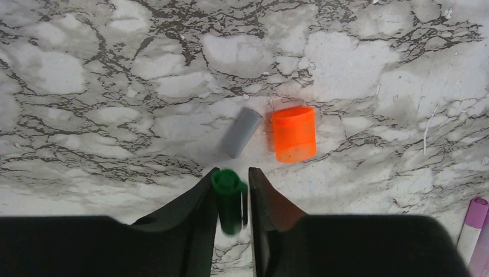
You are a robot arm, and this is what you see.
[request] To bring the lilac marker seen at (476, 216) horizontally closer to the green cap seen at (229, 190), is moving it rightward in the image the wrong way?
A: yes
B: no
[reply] A
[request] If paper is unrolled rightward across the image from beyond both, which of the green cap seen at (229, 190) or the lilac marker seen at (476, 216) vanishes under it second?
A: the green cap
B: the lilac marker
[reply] B
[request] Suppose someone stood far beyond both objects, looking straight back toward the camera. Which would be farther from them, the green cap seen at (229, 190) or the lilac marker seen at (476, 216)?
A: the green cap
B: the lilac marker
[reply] A
